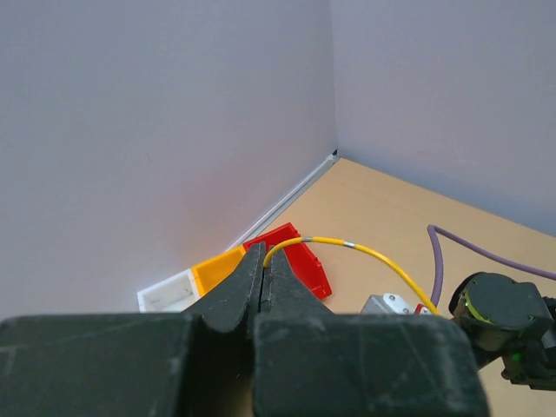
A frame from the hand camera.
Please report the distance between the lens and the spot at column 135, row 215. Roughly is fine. 61 centimetres
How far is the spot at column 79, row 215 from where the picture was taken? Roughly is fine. 53 centimetres
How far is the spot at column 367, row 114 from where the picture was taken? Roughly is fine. 88 centimetres
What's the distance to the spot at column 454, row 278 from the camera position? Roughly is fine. 70 centimetres
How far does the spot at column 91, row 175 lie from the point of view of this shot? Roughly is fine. 52 centimetres
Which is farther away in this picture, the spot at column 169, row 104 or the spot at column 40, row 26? The spot at column 169, row 104
